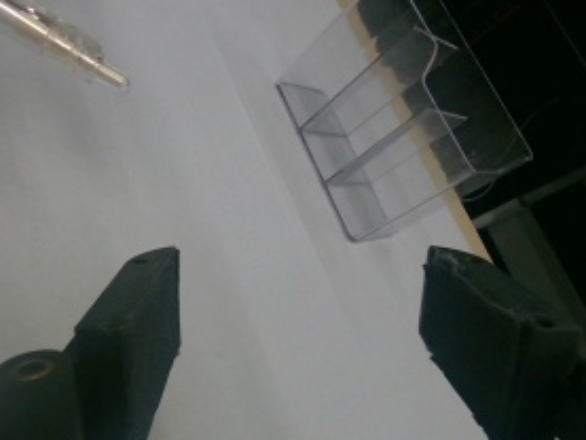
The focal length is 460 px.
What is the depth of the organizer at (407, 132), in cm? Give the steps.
True size ≈ 11.4 cm
Opposite edges: (307, 151), (479, 69)
Size in pixels = sqrt((479 - 307)^2 + (151 - 69)^2) = 191 px
Distance from the camera = focal length * true size / size in pixels = 460 * 11.4 / 191 = 27.5 cm
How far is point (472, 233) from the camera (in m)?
0.455
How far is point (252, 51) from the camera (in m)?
0.319
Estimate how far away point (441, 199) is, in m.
0.257
